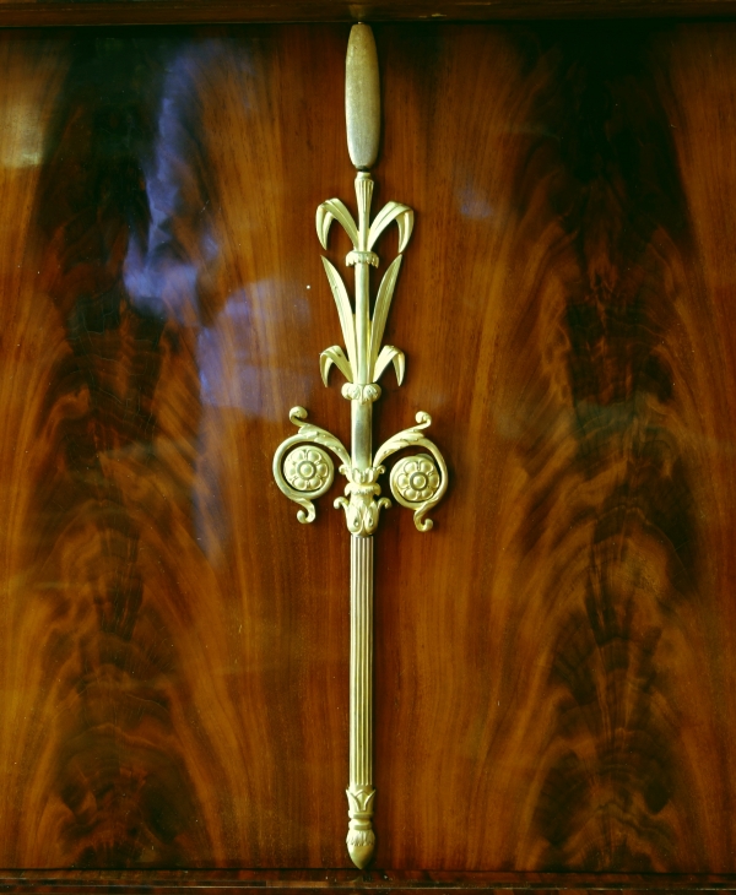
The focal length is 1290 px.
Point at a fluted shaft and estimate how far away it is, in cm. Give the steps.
Location: (362, 703)
Edges: (360, 864), (362, 538)
Size in the image = sqrt((362 - 360)^2 + (864 - 538)^2) = 326 px
Physical size: about 15.2 cm
Distance from the camera = focal length * physical size / size in the image = 1290 * 15.2 / 326 = 60.1 cm
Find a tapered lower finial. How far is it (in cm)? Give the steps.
Location: (361, 825)
Edges: (361, 786), (361, 869)
Size in the image = 869 - 786 = 83 px
Physical size: about 3.9 cm
Distance from the camera = focal length * physical size / size in the image = 1290 * 3.9 / 83 = 60.6 cm
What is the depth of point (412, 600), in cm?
60.4
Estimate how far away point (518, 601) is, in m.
0.604
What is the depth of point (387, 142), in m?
0.601
